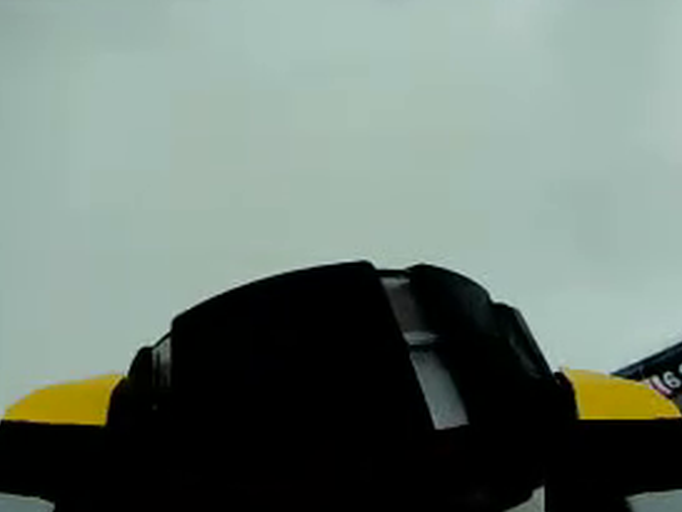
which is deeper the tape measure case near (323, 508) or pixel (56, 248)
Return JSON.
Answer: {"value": "pixel (56, 248)"}
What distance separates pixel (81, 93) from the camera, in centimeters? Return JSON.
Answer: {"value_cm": 25.8}
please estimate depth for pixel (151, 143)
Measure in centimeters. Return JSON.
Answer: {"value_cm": 23.7}
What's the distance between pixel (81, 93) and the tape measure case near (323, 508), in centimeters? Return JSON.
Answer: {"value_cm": 26.2}
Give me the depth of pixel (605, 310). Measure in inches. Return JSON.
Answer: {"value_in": 7.6}
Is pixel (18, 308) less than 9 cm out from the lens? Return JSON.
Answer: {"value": false}
